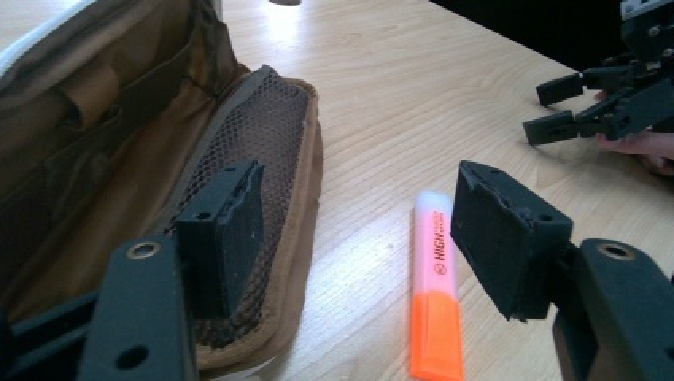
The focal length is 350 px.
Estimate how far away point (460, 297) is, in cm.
20.1
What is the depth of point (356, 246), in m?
0.214
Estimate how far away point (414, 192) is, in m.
0.256
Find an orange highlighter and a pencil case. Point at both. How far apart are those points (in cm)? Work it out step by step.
Orange highlighter: at (436, 361), depth ≈ 16.3 cm
Pencil case: at (137, 108), depth ≈ 19.5 cm
Offset in the image plane ≈ 20.5 cm
Depth offset = 19.5 − 16.3 = 3.2 cm
Total distance = √(offset in the image plane² + depth offset²) = √(20.5² + 3.2²) = 20.7 cm
